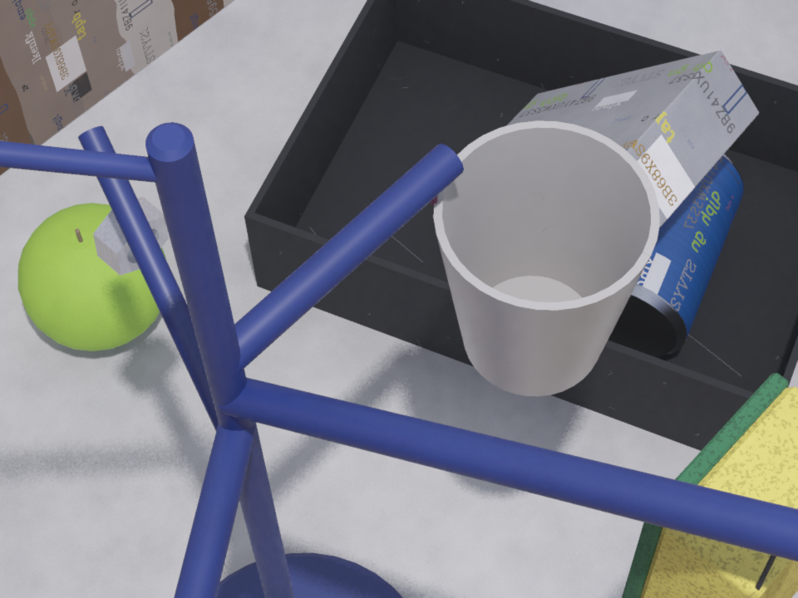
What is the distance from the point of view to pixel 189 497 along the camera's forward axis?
0.88 metres

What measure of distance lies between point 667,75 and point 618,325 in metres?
0.14

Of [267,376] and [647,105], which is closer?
[647,105]

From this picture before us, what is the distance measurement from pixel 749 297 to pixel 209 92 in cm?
35.5

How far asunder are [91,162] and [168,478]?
49.0cm

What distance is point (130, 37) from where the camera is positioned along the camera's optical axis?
1.42 metres

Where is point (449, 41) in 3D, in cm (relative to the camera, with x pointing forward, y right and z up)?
(100.8, 3.1, 16.0)

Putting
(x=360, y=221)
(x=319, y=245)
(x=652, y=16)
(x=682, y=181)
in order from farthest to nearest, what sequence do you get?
(x=652, y=16), (x=319, y=245), (x=682, y=181), (x=360, y=221)

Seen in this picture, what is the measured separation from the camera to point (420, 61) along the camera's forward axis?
1020 mm

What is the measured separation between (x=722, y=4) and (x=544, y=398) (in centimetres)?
30.8

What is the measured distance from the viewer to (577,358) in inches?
23.45

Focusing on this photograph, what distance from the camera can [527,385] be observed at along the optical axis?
61.5 cm

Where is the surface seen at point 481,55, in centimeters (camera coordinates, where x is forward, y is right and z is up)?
(100.6, 5.1, 15.1)

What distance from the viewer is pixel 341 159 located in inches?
38.75

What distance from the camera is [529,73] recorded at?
1001mm

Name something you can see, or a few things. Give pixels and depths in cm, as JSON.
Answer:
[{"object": "cup", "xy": [544, 247], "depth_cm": 63.4}]

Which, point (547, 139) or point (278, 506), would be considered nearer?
point (547, 139)

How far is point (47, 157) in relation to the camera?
0.41 m
